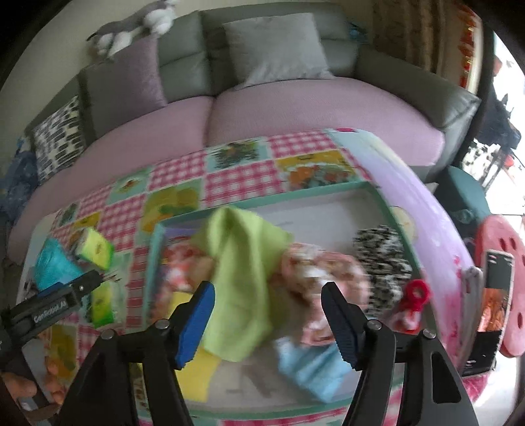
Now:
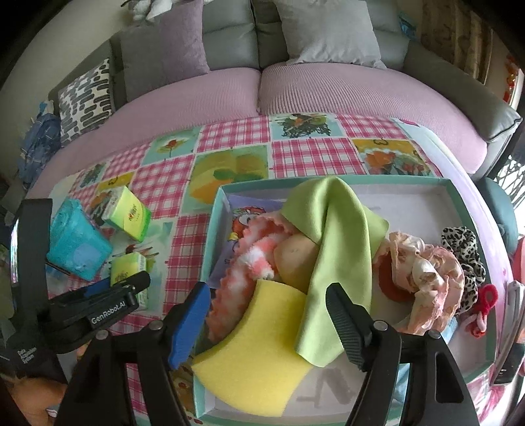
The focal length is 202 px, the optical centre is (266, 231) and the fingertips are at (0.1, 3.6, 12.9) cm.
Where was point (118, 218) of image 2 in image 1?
[87, 253]
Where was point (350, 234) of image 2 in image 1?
[243, 251]
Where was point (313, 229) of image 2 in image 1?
[210, 250]
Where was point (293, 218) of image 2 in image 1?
[198, 243]
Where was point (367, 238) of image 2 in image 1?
[255, 253]
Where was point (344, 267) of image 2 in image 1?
[237, 278]
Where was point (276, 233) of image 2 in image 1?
[193, 255]
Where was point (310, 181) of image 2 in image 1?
[216, 210]
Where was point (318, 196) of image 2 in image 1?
[216, 223]
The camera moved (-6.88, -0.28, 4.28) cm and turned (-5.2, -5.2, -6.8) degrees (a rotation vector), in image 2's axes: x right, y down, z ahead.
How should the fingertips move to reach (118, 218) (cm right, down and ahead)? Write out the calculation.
Same point in image 1: (87, 253)
Lens distortion: too large to triangulate
Depth by eye ≈ 18.4 cm
Right of the camera ≈ -16.7 cm
Down from the camera ≈ -1.5 cm
From the fingertips = (right, down, depth) − fingertips = (-16.7, -1.5, 18.4) − (0.1, 3.6, 12.9) = (-16.8, -5.1, 5.5) cm
Between the fingers? no
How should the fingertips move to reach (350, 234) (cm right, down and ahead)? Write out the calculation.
Same point in image 1: (243, 251)
Lens distortion: small
With the camera's turn undone = (243, 251) rotated by (5.2, 5.2, 6.8) degrees = (260, 231)
Shift in x = 260 − 350 = -90 px
Pixels from centre = 260 − 266 = -6 px
Depth = (focal length × move right − pixels from centre × move ahead) ÷ shift = (202 × (-6.88) − (-6) × 4.28) ÷ (-90) = (-1389.76 − (-25.68)) ÷ (-90) = -1364.08 ÷ (-90) = 15.2 cm
Right of the camera ≈ 6.8 cm
Down from the camera ≈ 0.2 cm
From the fingertips = (right, down, depth) − fingertips = (6.8, 0.2, 15.2) − (0.1, 3.6, 12.9) = (6.7, -3.4, 2.3) cm
Between the fingers? no
